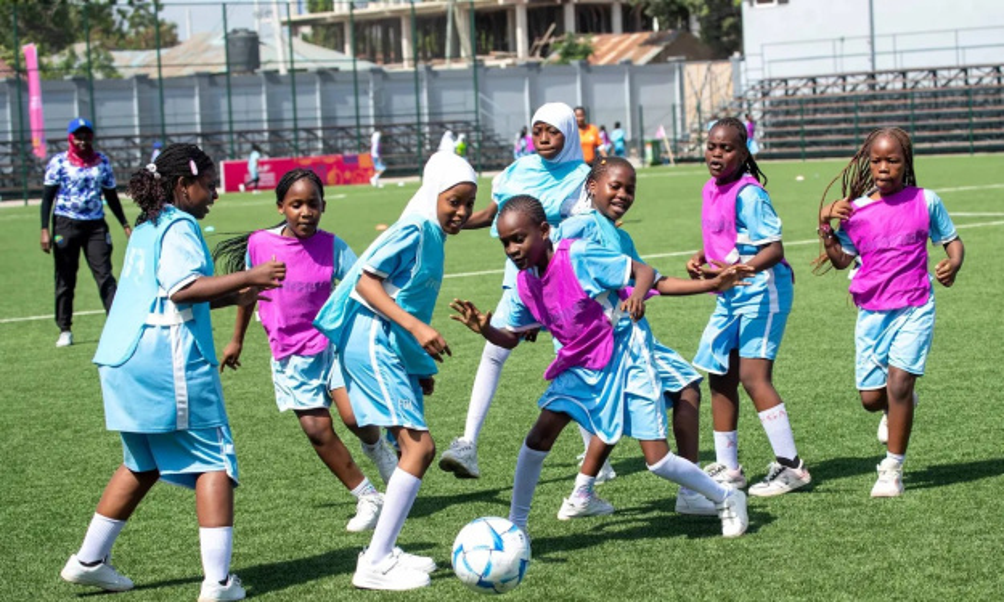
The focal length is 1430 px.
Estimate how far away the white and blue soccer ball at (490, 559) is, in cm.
513.3
